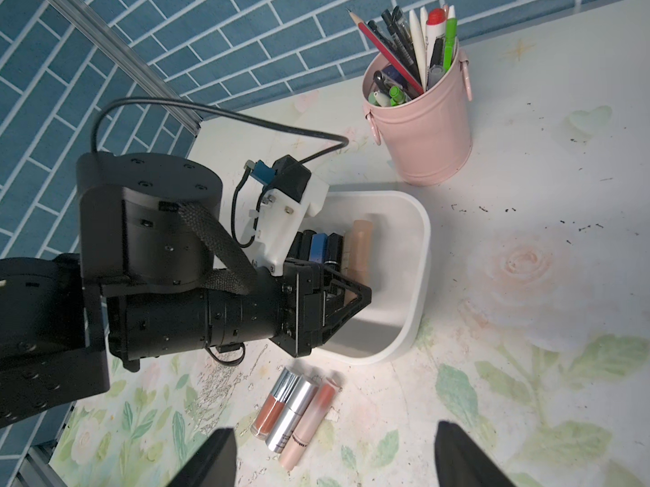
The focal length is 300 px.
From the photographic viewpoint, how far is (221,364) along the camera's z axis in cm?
41.5

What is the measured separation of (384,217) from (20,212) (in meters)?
0.64

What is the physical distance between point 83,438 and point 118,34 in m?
0.72

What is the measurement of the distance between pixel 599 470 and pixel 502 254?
0.564 feet

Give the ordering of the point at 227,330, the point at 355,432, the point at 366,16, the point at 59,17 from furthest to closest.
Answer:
the point at 59,17 > the point at 366,16 > the point at 355,432 > the point at 227,330

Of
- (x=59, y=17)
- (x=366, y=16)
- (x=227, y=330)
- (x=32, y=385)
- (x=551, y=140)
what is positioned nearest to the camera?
(x=32, y=385)

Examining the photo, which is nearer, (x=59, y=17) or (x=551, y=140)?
(x=551, y=140)

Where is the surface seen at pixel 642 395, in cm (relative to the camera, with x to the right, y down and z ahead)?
(23.3, 10.4, 21.4)

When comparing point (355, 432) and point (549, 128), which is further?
point (549, 128)

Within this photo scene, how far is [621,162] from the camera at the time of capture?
29.0 cm

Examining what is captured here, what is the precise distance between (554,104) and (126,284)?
0.44 metres

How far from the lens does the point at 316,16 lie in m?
0.53

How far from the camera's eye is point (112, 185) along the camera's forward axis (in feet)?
0.46

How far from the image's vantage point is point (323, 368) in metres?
0.34

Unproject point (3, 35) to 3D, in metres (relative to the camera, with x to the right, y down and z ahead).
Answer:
(-0.531, -0.319, 0.532)

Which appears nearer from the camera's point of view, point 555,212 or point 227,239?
point 227,239

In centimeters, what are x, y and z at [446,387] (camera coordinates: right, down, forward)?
(11.3, 12.6, 27.5)

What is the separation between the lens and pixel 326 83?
23.22 inches

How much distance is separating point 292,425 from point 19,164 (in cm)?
63.1

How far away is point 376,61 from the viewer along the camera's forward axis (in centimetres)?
33.9

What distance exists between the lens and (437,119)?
307 mm

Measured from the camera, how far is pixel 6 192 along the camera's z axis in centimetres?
53.3

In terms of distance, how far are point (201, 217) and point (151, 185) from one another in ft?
0.09
